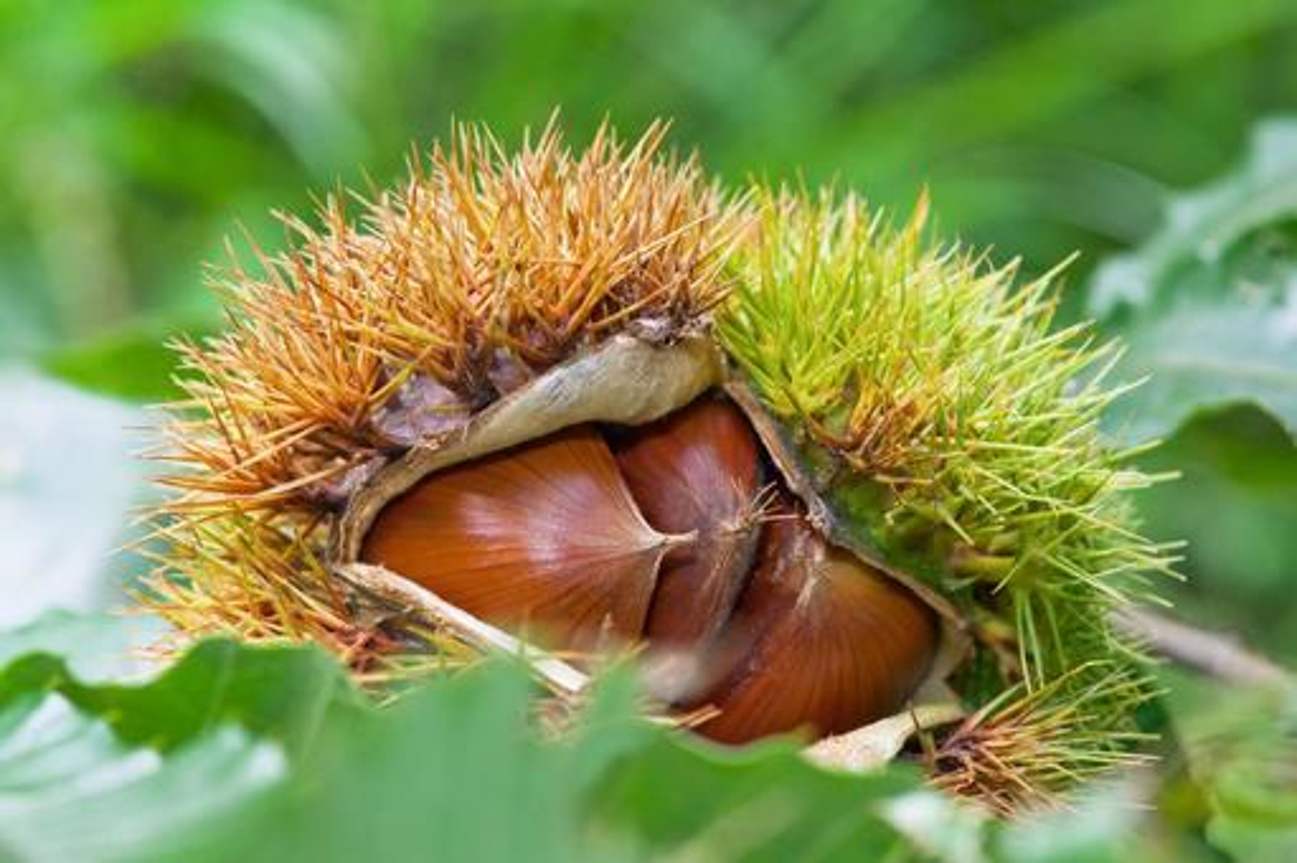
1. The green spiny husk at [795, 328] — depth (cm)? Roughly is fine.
22 centimeters
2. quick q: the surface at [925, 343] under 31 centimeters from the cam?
Yes
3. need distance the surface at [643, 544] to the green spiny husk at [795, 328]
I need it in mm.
24 millimeters
